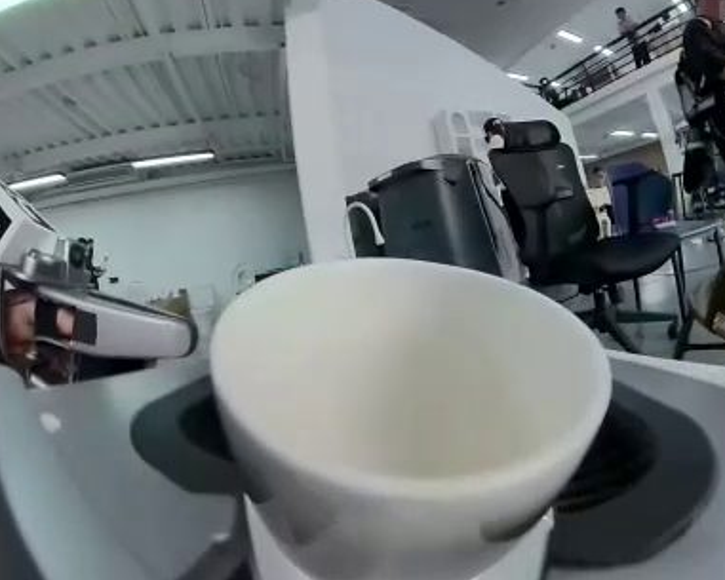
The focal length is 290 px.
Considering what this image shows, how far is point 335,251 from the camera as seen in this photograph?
1.602m

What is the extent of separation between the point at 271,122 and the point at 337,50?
61.53 inches

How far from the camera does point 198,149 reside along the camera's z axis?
3.665m

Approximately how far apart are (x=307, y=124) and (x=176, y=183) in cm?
394.4

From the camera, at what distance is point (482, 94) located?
2.665 meters

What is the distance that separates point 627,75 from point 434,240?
5.461m

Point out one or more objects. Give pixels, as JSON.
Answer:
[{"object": "cup", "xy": [410, 379]}]

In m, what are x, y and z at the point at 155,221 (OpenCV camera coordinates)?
(-3.526, -0.950, 4.361)

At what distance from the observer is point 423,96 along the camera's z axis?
2.507 m

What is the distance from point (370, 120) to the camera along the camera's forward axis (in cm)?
238.8

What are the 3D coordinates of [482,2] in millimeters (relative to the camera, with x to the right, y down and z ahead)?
(2456, -6115, 3852)

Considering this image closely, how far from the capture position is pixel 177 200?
4.411 meters

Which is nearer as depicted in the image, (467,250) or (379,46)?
(467,250)

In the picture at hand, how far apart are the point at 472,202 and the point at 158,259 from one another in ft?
16.485

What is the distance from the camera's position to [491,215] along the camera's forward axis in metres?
1.417

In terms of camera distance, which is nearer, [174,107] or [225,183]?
[174,107]

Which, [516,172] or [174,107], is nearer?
[516,172]

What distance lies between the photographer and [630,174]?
2.871ft
